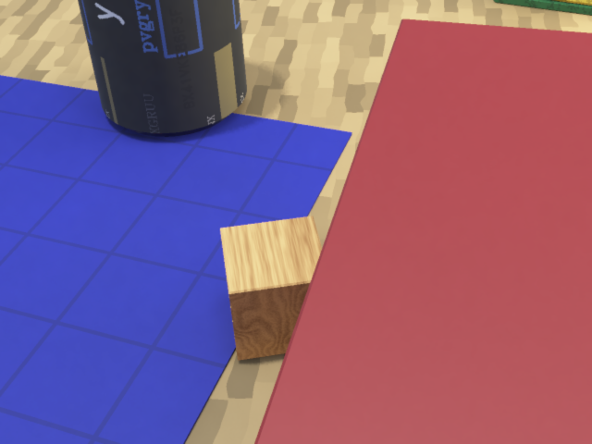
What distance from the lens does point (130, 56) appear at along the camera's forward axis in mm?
364

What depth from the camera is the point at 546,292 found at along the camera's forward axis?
0.17m

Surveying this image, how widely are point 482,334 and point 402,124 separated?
7.9 cm

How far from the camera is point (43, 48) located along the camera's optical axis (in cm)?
47.8

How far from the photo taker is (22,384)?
28.0cm

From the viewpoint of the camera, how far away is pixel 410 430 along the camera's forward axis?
0.14 meters

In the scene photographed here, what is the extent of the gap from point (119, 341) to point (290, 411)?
158 millimetres

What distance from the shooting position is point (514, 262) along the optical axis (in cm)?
17.8

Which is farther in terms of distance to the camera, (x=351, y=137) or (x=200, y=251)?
(x=351, y=137)

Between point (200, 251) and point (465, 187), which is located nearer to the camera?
point (465, 187)

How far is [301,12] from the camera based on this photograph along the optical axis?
1.645 feet

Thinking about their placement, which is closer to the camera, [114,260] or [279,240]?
[279,240]

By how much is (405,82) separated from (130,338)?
0.14 m

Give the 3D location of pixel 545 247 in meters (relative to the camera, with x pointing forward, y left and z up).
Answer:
(0.182, -0.056, -0.006)

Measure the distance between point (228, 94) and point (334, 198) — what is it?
81mm

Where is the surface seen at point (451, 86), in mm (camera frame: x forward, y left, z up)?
(237, -46, 40)

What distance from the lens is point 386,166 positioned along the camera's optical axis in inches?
8.18
